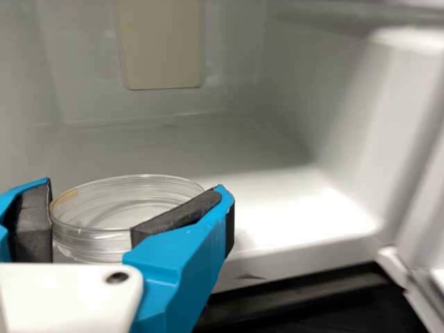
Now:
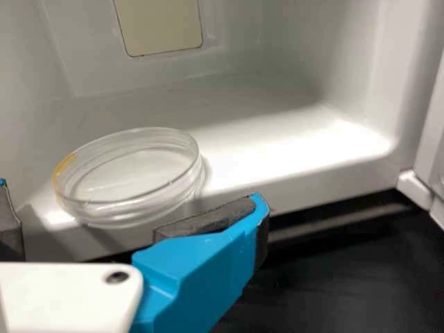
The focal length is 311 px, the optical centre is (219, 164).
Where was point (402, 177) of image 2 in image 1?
[383, 253]
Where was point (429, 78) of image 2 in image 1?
[419, 175]
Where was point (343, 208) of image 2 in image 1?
[327, 276]
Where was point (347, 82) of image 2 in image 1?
[339, 153]
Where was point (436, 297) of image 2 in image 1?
out of view
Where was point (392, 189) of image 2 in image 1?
[372, 263]
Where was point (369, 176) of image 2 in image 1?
[354, 250]
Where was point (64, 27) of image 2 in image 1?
[64, 54]
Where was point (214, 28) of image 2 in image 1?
[213, 72]
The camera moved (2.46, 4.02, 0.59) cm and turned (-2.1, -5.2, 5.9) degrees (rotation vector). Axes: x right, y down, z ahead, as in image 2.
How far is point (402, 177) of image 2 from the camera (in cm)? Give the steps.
Same point in image 1: (383, 253)
Lens distortion: small
Without the rotation = (383, 253) rotated by (2.1, 5.2, -5.9) degrees = (428, 226)
Disparity in y = 226 − 177 = 49 px
Pixels from centre = 226 − 164 = 62 px
Depth = (focal length × move down − pixels from centre × move ahead) ÷ disparity = (311 × 4.02 − 62 × 0.59) ÷ 49 = (1250.22 − 36.58) ÷ 49 = 1213.64 ÷ 49 = 24.8 cm
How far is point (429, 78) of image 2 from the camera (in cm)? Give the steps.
Same point in image 1: (419, 175)
Lens distortion: small
Without the rotation = (419, 175) rotated by (2.1, 5.2, -5.9) degrees = (461, 140)
Disparity in y = 140 − 78 = 62 px
Pixels from centre = 140 − 164 = -24 px
Depth = (focal length × move down − pixels from centre × move ahead) ÷ disparity = (311 × 4.02 − (-24) × 0.59) ÷ 62 = (1250.22 − (-14.16)) ÷ 62 = 1264.38 ÷ 62 = 20.4 cm
